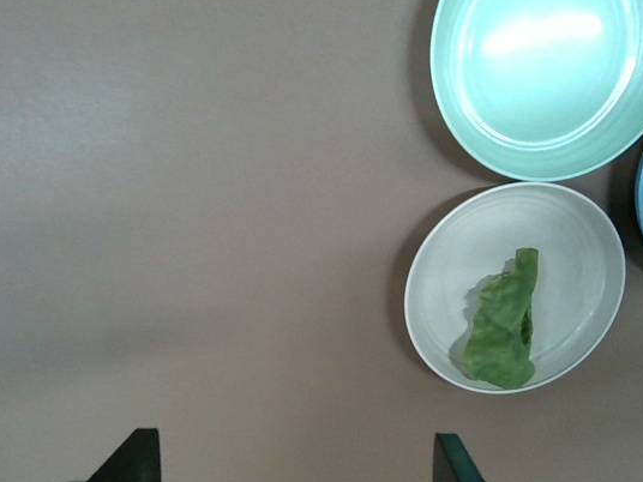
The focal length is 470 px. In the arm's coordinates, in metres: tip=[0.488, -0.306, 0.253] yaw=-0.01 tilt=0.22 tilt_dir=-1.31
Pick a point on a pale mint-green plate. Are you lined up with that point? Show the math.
Pale mint-green plate: at (551, 71)
Where the gripper would land: (296, 264)
Offset right in the picture: about 0.207 m
Offset up in the picture: about 0.155 m
Picture right, in the arm's axes = (cos(yaw), sin(yaw)) = (cos(-0.01), sin(-0.01)) = (1.000, -0.010)
Picture up, in the arm's axes = (-sin(yaw), cos(yaw)) = (0.010, 1.000)
Move = offset right * picture right + offset up * picture up = 0.207 * (1.000, -0.010) + 0.155 * (0.010, 1.000) = (0.209, 0.153) m
Target = tip + move = (0.488, -0.306) + (0.209, 0.153) = (0.697, -0.153) m
Distance to move = sqrt(0.209^2 + 0.153^2) = 0.259 m
Lined up (within 0.02 m)? 0.259 >= 0.02, so no
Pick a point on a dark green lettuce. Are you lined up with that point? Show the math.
Dark green lettuce: at (500, 325)
Where the gripper would land: (296, 264)
Offset right in the picture: about 0.175 m
Offset up in the picture: about -0.050 m
Picture right, in the arm's axes = (cos(yaw), sin(yaw)) = (cos(-0.01), sin(-0.01)) = (1.000, -0.010)
Picture up, in the arm's axes = (-sin(yaw), cos(yaw)) = (0.010, 1.000)
Move = offset right * picture right + offset up * picture up = 0.175 * (1.000, -0.010) + (-0.050) * (0.010, 1.000) = (0.174, -0.052) m
Target = tip + move = (0.488, -0.306) + (0.174, -0.052) = (0.662, -0.358) m
Distance to move = sqrt(0.174^2 + (-0.052)^2) = 0.182 m
Lined up (within 0.02 m)? 0.182 >= 0.02, so no
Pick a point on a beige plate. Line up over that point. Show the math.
Beige plate: at (575, 251)
Where the gripper would land: (296, 264)
Offset right in the picture: about 0.252 m
Offset up in the picture: about 0.006 m
Picture right, in the arm's axes = (cos(yaw), sin(yaw)) = (cos(-0.01), sin(-0.01)) = (1.000, -0.010)
Picture up, in the arm's axes = (-sin(yaw), cos(yaw)) = (0.010, 1.000)
Move = offset right * picture right + offset up * picture up = 0.252 * (1.000, -0.010) + 0.006 * (0.010, 1.000) = (0.252, 0.003) m
Target = tip + move = (0.488, -0.306) + (0.252, 0.003) = (0.740, -0.303) m
Distance to move = sqrt(0.252^2 + 0.003^2) = 0.252 m
Already lined up (within 0.02 m)? 0.252 >= 0.02, so no
